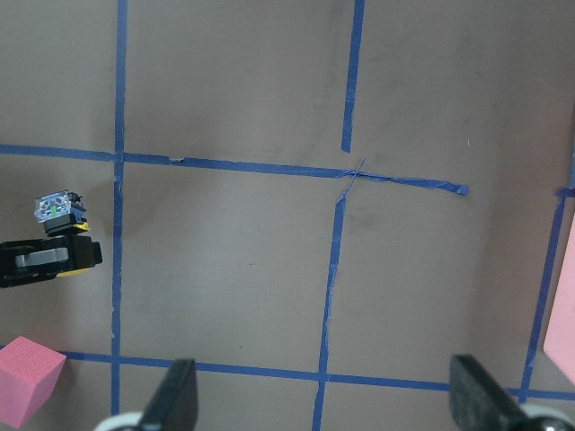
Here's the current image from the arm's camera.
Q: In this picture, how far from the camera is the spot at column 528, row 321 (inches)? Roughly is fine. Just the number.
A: 19
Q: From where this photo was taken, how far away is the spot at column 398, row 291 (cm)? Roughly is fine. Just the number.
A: 47
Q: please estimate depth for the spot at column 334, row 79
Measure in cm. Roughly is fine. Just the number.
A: 43
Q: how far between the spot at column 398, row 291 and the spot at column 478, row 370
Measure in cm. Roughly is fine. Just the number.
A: 34
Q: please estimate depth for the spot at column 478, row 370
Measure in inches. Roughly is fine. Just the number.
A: 5
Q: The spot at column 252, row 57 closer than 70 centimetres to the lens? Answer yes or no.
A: yes
